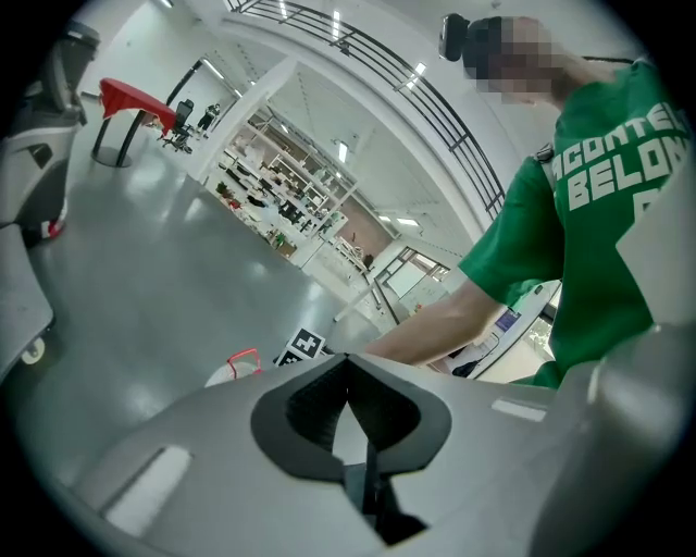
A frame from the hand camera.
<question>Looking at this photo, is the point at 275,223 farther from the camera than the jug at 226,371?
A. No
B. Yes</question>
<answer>B. Yes</answer>
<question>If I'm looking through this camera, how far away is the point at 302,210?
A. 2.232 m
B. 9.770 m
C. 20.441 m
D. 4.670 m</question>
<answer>A. 2.232 m</answer>
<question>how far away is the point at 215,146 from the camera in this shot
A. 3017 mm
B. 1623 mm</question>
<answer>B. 1623 mm</answer>
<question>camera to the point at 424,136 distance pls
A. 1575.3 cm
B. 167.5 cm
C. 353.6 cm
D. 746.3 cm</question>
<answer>B. 167.5 cm</answer>
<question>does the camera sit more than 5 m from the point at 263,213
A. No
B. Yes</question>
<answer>A. No</answer>
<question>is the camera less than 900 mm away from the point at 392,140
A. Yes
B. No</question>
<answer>B. No</answer>
